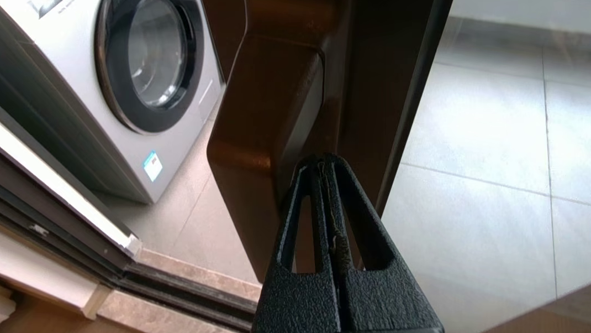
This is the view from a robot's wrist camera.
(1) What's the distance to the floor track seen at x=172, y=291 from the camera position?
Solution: Approximately 113.8 centimetres.
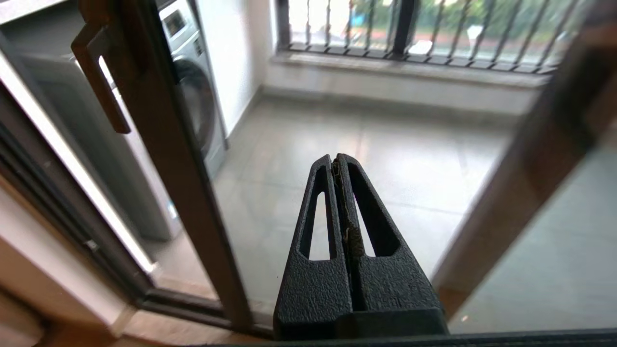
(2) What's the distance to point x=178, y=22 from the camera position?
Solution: Approximately 111.7 centimetres.
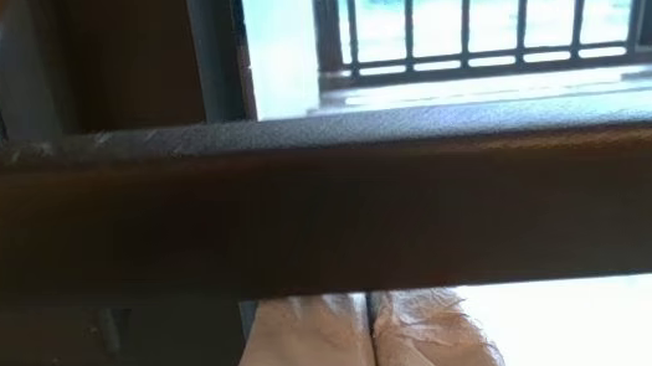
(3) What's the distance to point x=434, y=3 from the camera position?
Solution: Approximately 182.0 centimetres.
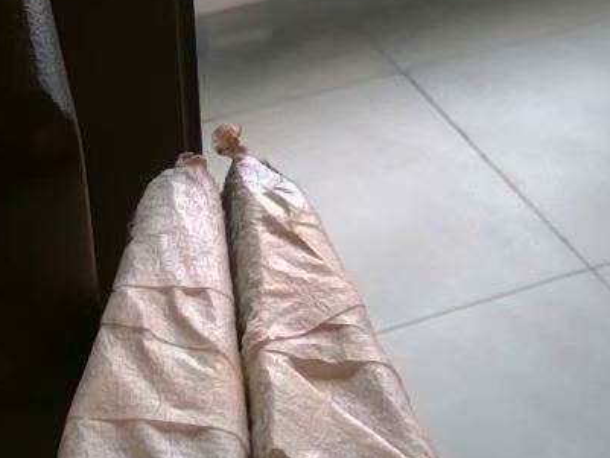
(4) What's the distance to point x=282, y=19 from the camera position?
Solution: Approximately 194.9 centimetres.
